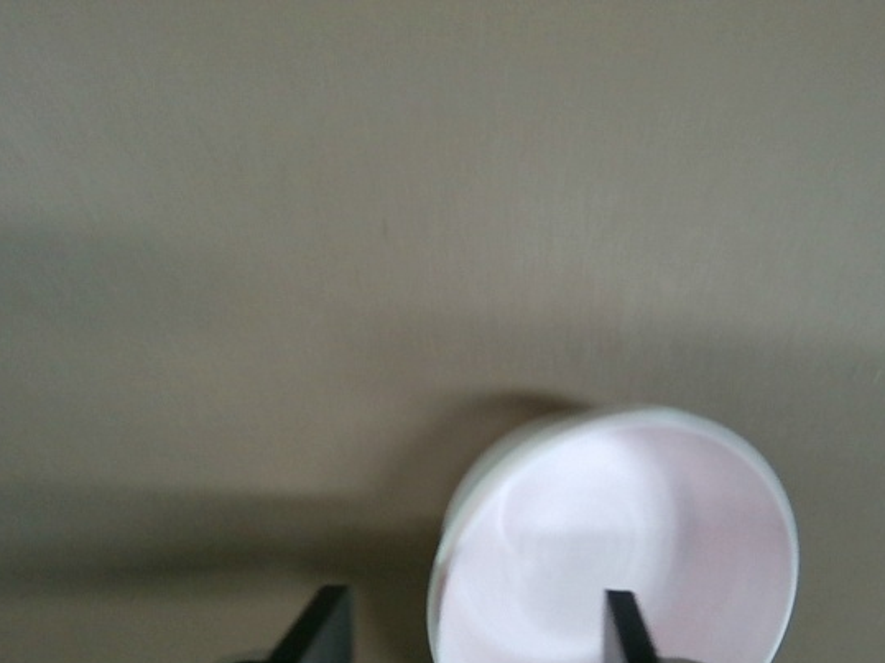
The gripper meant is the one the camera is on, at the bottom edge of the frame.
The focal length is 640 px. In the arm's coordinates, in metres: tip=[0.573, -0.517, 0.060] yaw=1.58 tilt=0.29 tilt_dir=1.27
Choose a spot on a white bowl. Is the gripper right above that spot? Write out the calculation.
White bowl: pixel (652, 502)
Going straight down, the gripper lands at: (444, 565)
Error right in the image ~ 0.074 m
Error up in the image ~ 0.013 m
Image right, in the arm's axes = (cos(yaw), sin(yaw)) = (cos(1.58), sin(1.58)) = (-0.009, 1.000)
Image up, in the arm's axes = (-sin(yaw), cos(yaw)) = (-1.000, -0.009)
Move = error right * image right + error up * image up = 0.074 * (-0.009, 1.000) + 0.013 * (-1.000, -0.009) = (-0.014, 0.074) m
Goal = tip + move = (0.573, -0.517) + (-0.014, 0.074) = (0.559, -0.443) m
Length of the move = sqrt((-0.014)**2 + 0.074**2) = 0.075 m
Lined up (within 0.02 m)? 0.075 >= 0.02, so no
